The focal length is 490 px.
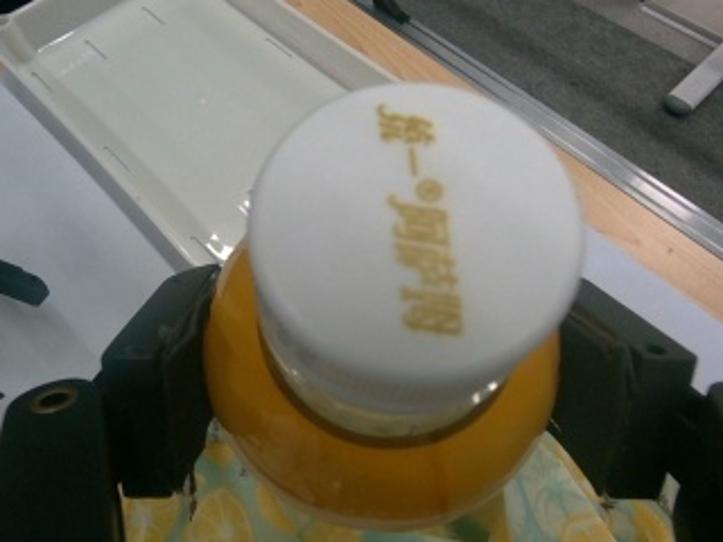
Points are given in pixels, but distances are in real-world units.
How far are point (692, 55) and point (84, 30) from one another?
4.922ft

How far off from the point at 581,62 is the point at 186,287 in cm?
149.1

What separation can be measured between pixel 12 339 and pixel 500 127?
1.202ft

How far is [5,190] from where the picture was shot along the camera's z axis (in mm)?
362

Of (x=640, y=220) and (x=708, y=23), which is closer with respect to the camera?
(x=640, y=220)

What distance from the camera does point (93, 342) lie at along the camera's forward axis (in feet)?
1.045

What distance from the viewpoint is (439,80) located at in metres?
0.454

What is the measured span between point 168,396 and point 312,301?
0.111 ft

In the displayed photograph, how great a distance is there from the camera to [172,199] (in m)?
0.364

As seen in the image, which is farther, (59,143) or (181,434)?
(59,143)

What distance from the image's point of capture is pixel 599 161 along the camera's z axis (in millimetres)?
1199

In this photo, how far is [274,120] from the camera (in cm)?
40.1

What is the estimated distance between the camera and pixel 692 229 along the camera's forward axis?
44.77 inches

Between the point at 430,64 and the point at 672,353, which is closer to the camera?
the point at 672,353

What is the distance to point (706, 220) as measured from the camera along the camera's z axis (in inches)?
45.18

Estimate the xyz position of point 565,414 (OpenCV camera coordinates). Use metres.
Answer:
(0.035, 0.025, 0.086)

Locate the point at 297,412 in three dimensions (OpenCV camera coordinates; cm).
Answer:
(-0.9, 2.0, 7.1)

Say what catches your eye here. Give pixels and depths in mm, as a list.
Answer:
- white tray (179,102): 404 mm
- orange drink bottle (382,452): 70 mm
- white cap (416,238): 50 mm
